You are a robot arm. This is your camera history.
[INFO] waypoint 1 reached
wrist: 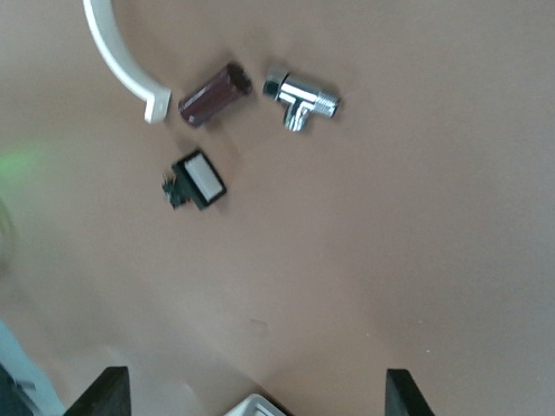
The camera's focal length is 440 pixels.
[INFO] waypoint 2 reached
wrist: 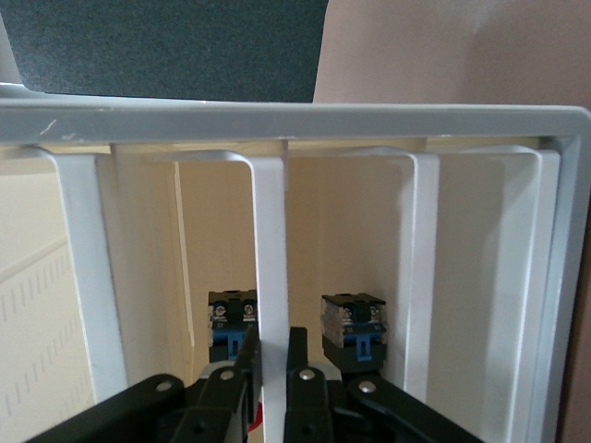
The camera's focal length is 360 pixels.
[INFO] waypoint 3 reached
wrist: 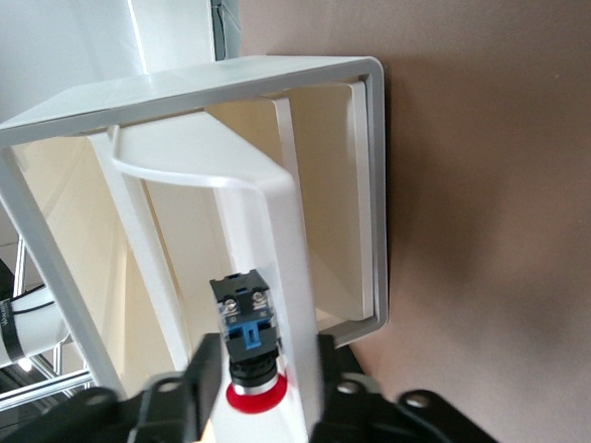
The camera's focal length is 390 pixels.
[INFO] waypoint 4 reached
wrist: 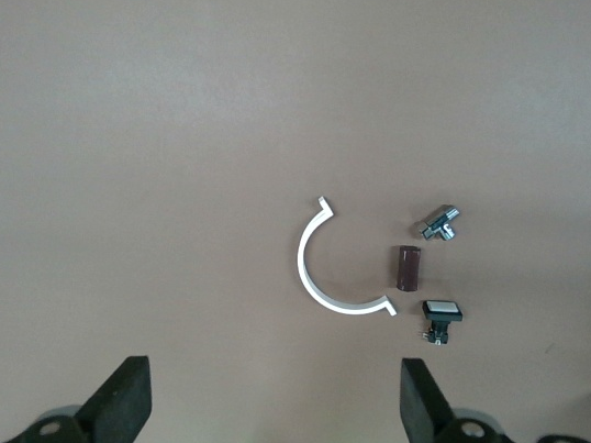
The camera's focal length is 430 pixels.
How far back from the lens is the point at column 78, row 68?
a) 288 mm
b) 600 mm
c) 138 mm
b
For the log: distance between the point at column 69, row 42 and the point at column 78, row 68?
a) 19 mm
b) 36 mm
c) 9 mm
b
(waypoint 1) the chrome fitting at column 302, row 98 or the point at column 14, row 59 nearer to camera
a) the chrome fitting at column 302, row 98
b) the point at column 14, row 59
a
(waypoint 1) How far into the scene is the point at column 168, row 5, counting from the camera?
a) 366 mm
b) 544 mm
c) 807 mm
a
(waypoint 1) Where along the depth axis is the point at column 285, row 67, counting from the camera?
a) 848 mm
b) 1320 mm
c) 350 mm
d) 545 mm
c
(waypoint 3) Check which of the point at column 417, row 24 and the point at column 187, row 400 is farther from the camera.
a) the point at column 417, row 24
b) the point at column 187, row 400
a
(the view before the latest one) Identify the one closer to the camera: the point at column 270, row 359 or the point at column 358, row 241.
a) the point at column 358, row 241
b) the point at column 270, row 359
b
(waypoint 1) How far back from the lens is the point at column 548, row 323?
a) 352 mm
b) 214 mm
a
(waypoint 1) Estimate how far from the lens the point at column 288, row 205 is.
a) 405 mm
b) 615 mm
a
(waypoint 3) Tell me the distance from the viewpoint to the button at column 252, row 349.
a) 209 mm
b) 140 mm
a
